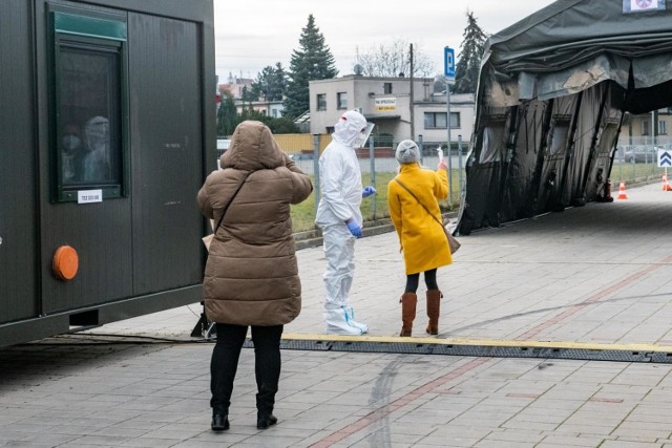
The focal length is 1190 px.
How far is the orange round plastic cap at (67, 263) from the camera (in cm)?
850.0
